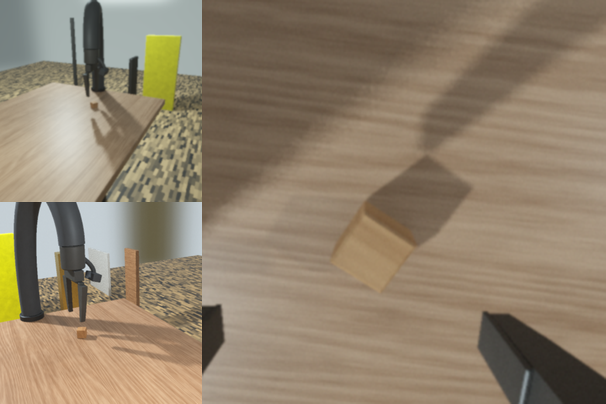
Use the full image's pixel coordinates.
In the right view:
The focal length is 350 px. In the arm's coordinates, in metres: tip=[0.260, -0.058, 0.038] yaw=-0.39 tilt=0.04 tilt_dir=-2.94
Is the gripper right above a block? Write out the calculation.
Block: pixel (373, 247)
Where the gripper would land: (356, 276)
Offset right in the image ≈ 0.007 m
Offset up in the image ≈ 0.015 m
Image right, in the arm's axes = (cos(yaw), sin(yaw)) = (cos(-0.39), sin(-0.39)) = (0.925, -0.380)
Image up, in the arm's axes = (-sin(yaw), cos(yaw)) = (0.380, 0.925)
Move = offset right · image right + offset up · image up = 0.007 · (0.925, -0.380) + 0.015 · (0.380, 0.925) = (0.012, 0.011) m
New position = tip + move = (0.260, -0.058) + (0.012, 0.011) = (0.272, -0.047) m
Distance to move = √(0.012² + 0.011²) = 0.016 m
Lined up (within 0.02 m)? 0.016 < 0.02, so yes
